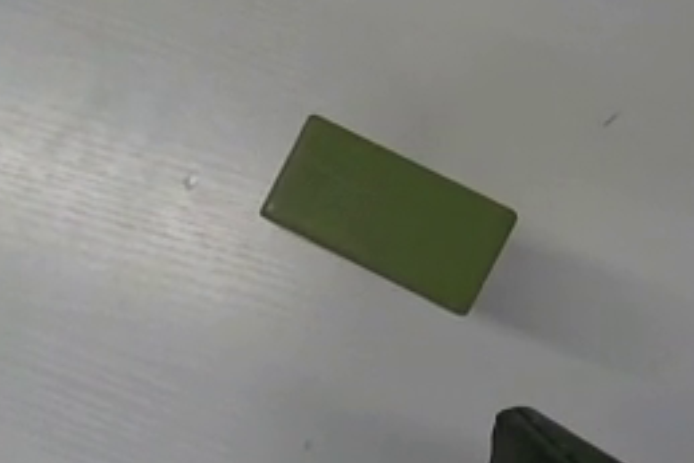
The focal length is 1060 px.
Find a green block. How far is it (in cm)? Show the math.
Location: (355, 196)
Endpoints: (288, 164), (492, 265)
Size in pixels = sqrt((492 - 288)**2 + (265 - 164)**2) = 228 px
Physical size ~ 5.8 cm
Depth = focal length * physical size / size in pixels = 1060 * 5.8 / 228 = 27.0 cm
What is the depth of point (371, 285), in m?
0.39
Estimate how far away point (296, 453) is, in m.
0.39
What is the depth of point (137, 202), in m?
0.40
